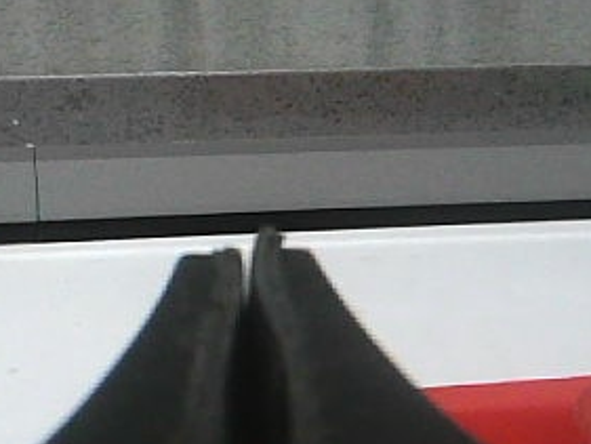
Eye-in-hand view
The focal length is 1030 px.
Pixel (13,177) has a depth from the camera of 22.1 inches.
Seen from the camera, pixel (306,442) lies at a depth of 3.1 inches.
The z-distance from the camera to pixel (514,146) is 23.5 inches.
